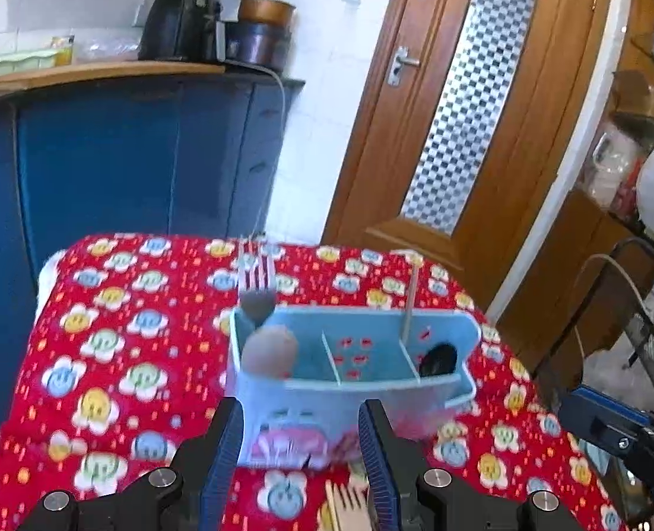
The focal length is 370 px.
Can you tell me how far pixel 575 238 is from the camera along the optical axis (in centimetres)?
108.2

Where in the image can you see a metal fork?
(256, 278)

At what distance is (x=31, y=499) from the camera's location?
5.74 inches

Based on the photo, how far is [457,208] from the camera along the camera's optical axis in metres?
1.520

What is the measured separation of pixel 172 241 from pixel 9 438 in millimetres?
329

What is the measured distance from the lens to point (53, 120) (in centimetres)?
46.6

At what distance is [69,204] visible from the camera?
0.583 meters

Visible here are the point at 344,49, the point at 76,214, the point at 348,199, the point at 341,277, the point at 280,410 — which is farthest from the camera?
the point at 348,199

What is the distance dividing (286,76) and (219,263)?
130.9 cm

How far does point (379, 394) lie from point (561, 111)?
1.540m

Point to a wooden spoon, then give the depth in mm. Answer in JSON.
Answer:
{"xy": [269, 352], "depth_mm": 169}

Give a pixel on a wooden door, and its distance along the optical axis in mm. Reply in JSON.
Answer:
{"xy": [461, 103], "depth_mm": 1328}

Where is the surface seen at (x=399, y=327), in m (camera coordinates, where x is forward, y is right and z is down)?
(0.270, 0.055, 0.046)

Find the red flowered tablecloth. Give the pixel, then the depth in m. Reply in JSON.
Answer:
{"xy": [105, 382], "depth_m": 0.252}

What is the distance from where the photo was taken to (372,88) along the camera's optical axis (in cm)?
139.1

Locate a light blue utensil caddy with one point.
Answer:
(348,382)

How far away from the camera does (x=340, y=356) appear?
27.5 centimetres

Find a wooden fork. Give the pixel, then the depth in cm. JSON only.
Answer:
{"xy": [351, 530], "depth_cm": 20.2}

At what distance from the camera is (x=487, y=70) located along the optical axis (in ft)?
4.049

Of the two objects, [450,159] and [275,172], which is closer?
[450,159]

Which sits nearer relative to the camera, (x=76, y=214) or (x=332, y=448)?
(x=332, y=448)

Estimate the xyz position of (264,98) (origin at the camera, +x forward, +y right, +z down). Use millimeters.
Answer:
(1227, -216, -613)

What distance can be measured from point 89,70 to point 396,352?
662mm
